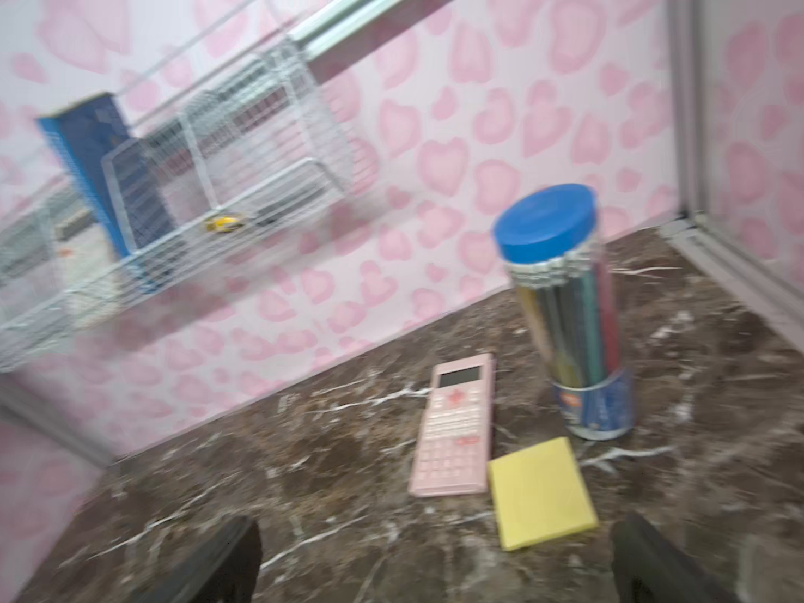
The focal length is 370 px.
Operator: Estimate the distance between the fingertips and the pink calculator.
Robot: 29.2 cm.
